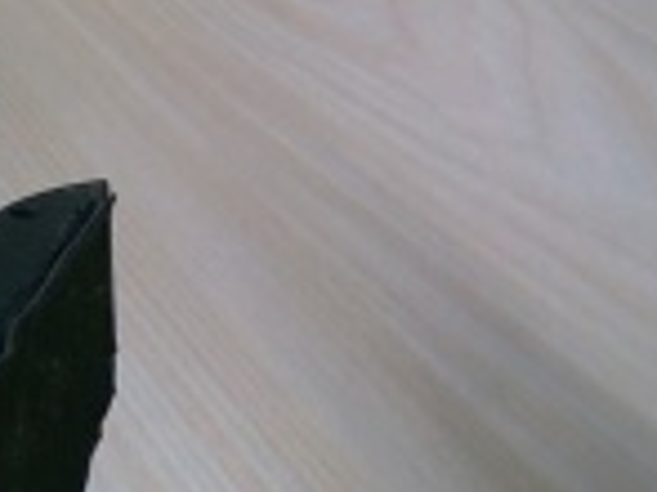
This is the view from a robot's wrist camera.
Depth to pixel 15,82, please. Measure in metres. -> 0.248 metres
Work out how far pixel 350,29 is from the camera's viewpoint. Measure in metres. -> 0.222 metres
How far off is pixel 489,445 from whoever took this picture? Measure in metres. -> 0.172 metres
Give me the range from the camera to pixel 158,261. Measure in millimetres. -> 210 millimetres
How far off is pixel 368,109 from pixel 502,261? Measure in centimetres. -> 4.8 centimetres
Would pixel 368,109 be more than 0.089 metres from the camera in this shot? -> yes
